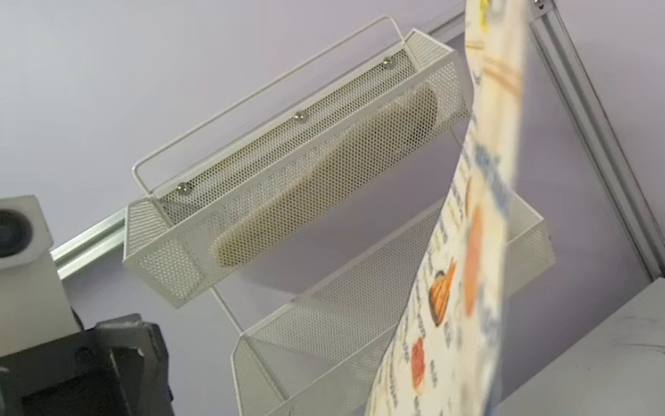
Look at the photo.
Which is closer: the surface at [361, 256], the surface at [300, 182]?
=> The surface at [300, 182].
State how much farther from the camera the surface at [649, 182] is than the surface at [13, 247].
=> 27.2 centimetres.
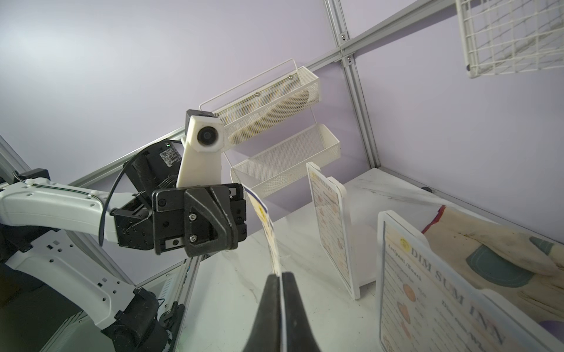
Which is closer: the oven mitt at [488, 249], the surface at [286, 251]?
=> The oven mitt at [488, 249].
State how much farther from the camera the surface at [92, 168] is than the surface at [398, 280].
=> 38.6 centimetres.
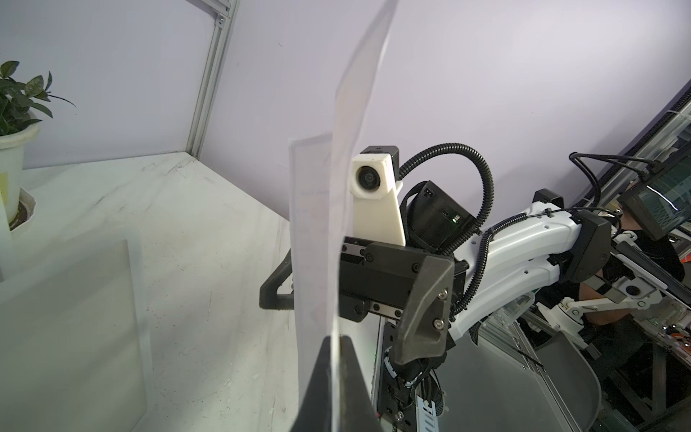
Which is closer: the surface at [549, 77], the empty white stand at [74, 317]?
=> The empty white stand at [74, 317].
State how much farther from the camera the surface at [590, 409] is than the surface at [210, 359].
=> 35.4 centimetres.
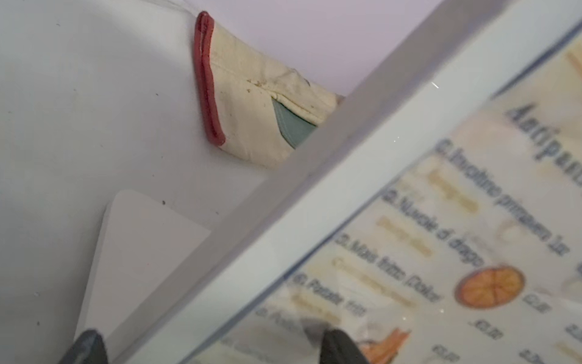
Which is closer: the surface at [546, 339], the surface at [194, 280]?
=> The surface at [194, 280].
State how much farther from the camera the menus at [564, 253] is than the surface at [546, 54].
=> 3.1 centimetres.
